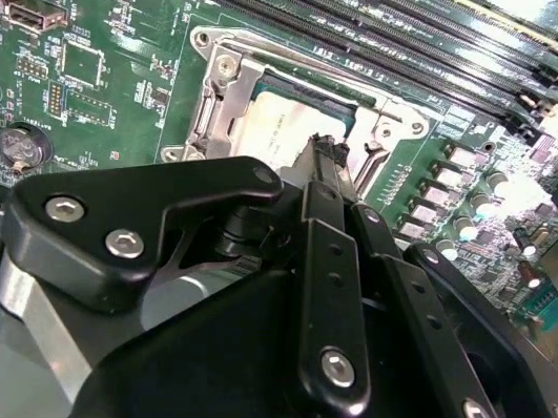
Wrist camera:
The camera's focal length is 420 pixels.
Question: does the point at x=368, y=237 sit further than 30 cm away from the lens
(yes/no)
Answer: no

